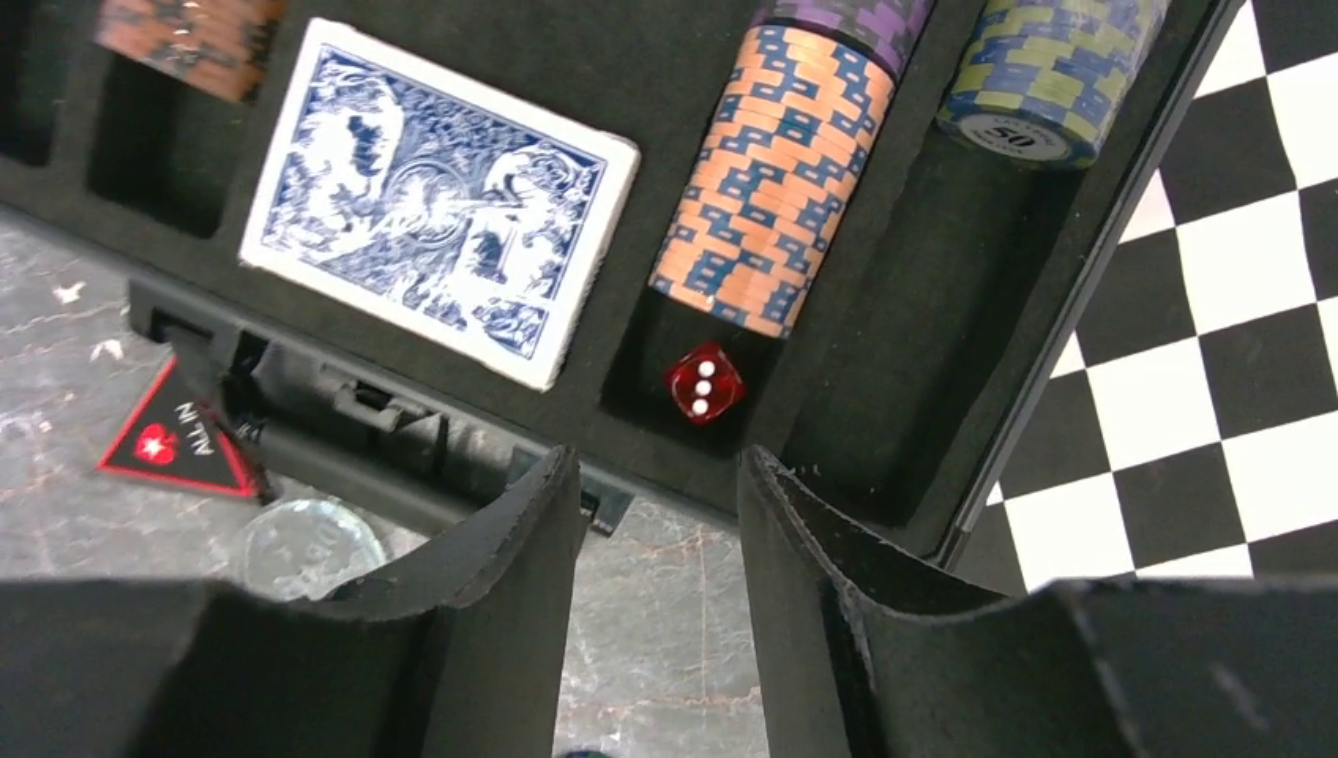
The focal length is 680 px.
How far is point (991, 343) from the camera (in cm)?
18.5
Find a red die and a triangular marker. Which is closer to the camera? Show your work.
Red die: pixel (704, 379), depth ≈ 18.7 cm
Triangular marker: pixel (169, 450), depth ≈ 24.4 cm
Compare the depths: 18.7 < 24.4
Closer to the camera: red die
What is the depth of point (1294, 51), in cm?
21.0
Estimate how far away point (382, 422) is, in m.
0.19
